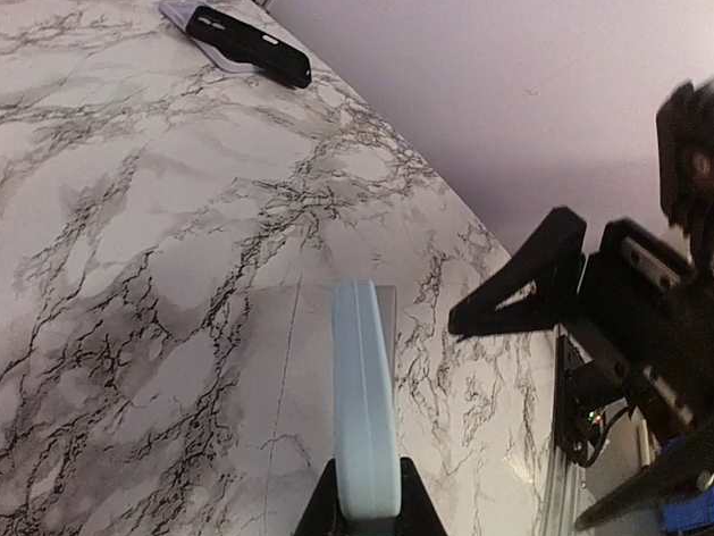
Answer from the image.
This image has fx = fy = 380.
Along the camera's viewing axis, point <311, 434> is 19.4 cm out.
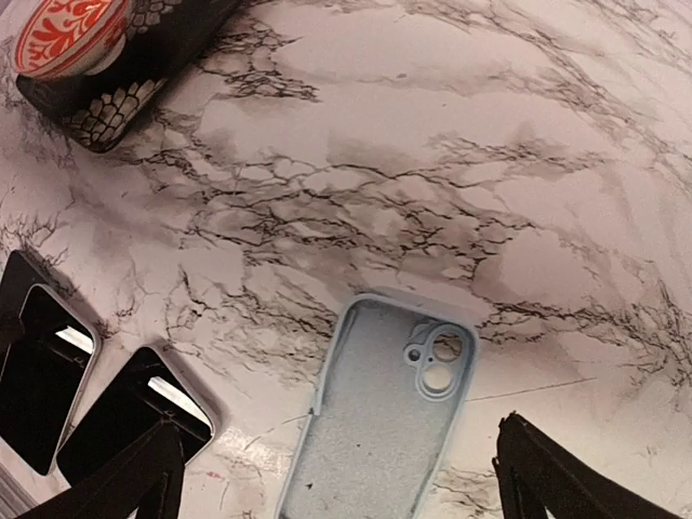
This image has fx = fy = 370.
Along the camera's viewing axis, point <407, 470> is 18.2 cm out.
